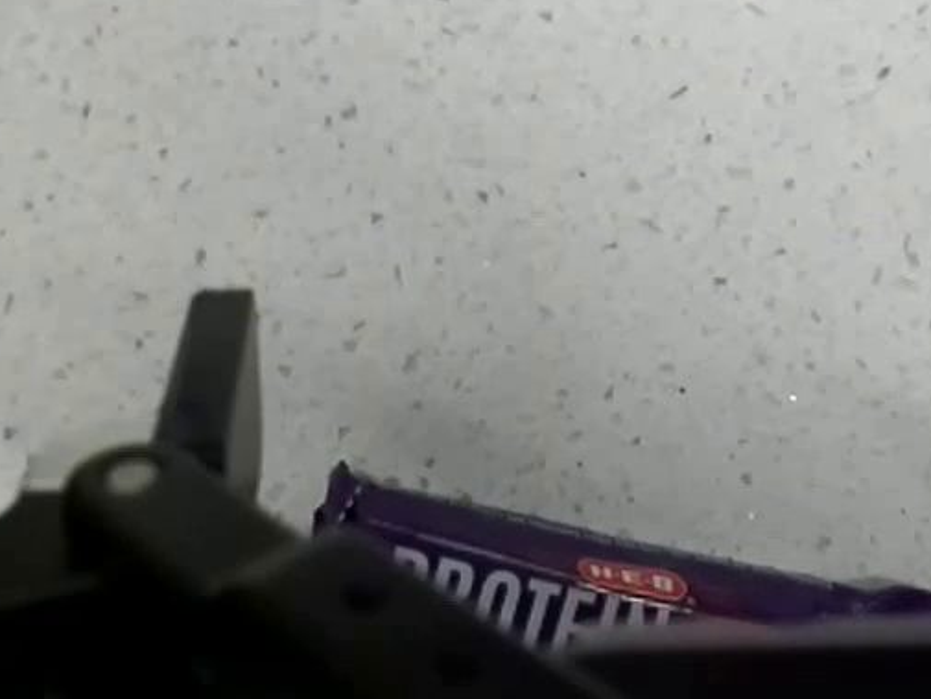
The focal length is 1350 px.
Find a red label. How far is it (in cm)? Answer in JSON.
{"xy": [644, 581], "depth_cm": 26.7}
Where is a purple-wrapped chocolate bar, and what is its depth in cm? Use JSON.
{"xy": [553, 581], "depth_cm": 26.4}
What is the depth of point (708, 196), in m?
0.268
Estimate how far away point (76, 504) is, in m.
0.110
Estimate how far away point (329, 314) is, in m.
0.272
